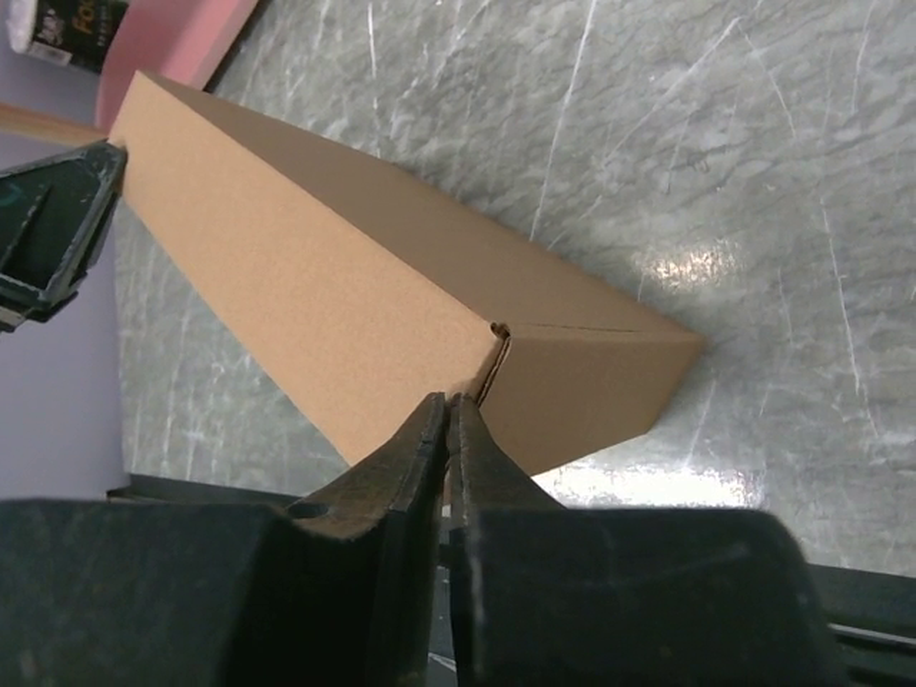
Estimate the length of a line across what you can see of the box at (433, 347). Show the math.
Actual size ≈ 26.4 cm
Endpoints: (126, 178), (608, 444)
Size in the image = √((608 - 126)² + (444 - 178)²) = 551 px
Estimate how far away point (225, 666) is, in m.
0.03
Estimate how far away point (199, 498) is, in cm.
60.5
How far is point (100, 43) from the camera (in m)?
0.68
